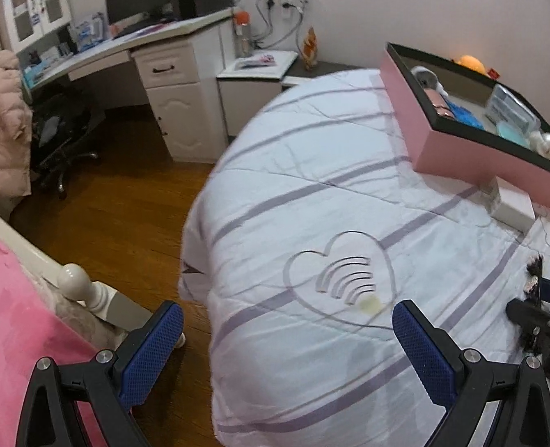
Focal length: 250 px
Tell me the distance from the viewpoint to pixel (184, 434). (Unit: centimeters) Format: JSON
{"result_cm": 56.8}
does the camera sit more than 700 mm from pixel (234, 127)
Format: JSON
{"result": true}
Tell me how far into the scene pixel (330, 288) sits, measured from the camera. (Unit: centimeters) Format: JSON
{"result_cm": 13.6}
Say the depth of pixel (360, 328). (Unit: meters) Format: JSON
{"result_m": 0.121}
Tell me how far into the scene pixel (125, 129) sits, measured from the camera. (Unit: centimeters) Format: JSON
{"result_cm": 159.7}
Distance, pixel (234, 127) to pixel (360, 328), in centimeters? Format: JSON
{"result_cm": 125.0}
